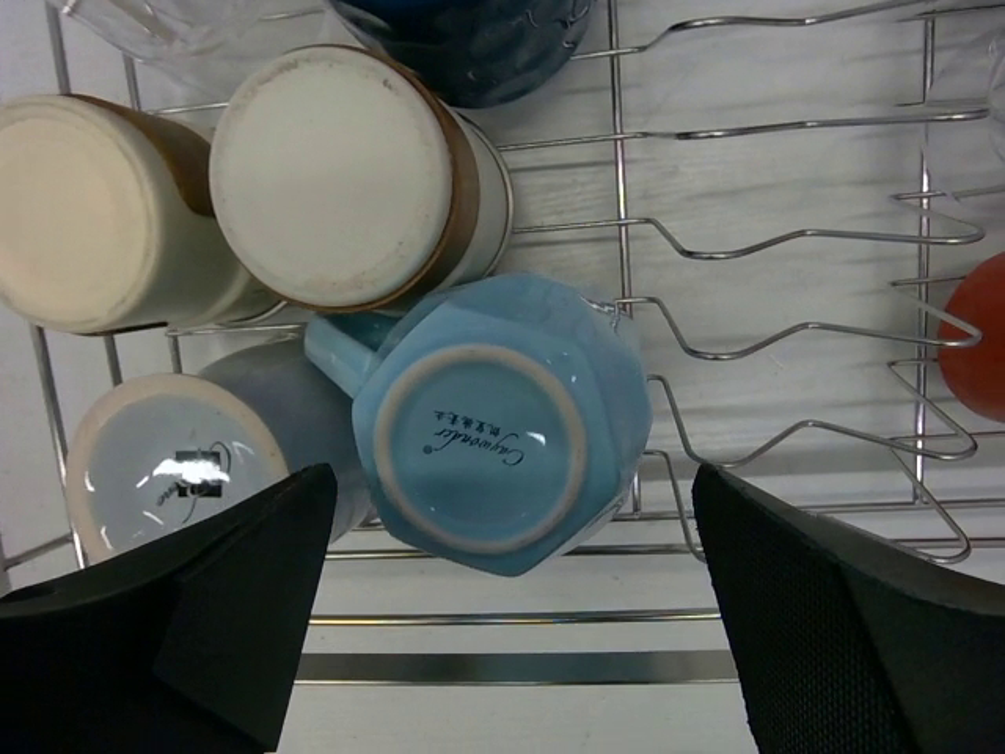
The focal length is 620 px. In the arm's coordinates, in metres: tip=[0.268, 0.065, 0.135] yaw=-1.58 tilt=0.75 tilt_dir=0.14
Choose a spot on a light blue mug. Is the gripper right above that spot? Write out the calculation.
Light blue mug: pixel (495, 415)
Going straight down, the gripper lands at: (509, 461)
Offset right in the picture ~ -0.001 m
Offset up in the picture ~ 0.015 m
Picture right, in the arm's axes = (cos(yaw), sin(yaw)) = (cos(-1.58), sin(-1.58)) = (-0.009, -1.000)
Picture up, in the arm's axes = (-sin(yaw), cos(yaw)) = (1.000, -0.009)
Move = offset right * picture right + offset up * picture up = -0.001 * (-0.009, -1.000) + 0.015 * (1.000, -0.009) = (0.015, 0.001) m
New position = tip + move = (0.268, 0.065) + (0.015, 0.001) = (0.283, 0.066) m
Length of the move = sqrt(0.015**2 + 0.001**2) = 0.015 m
Lined up (within 0.02 m)? 0.015 < 0.02, so yes
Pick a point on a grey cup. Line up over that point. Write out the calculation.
Grey cup: pixel (190, 465)
Going straight down, the gripper lands at: (509, 461)
Offset right in the picture ~ -0.088 m
Offset up in the picture ~ -0.005 m
Picture right, in the arm's axes = (cos(yaw), sin(yaw)) = (cos(-1.58), sin(-1.58)) = (-0.009, -1.000)
Picture up, in the arm's axes = (-sin(yaw), cos(yaw)) = (1.000, -0.009)
Move = offset right * picture right + offset up * picture up = -0.088 * (-0.009, -1.000) + (-0.005) * (1.000, -0.009) = (-0.004, 0.088) m
New position = tip + move = (0.268, 0.065) + (-0.004, 0.088) = (0.264, 0.153) m
Length of the move = sqrt((-0.004)**2 + 0.088**2) = 0.088 m
Lined up already (within 0.02 m)? 0.088 >= 0.02, so no
